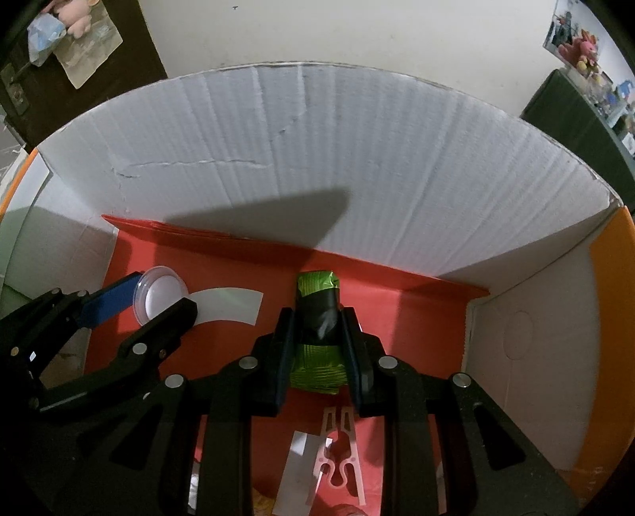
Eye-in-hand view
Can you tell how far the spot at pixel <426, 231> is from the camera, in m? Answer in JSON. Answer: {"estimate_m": 0.082}
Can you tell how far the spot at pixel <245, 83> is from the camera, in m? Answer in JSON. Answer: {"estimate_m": 0.049}
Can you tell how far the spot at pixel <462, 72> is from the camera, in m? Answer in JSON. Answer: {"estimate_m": 0.639}
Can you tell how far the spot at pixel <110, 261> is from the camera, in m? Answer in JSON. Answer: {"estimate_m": 0.148}
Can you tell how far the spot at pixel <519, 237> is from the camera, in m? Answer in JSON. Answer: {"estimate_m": 0.064}
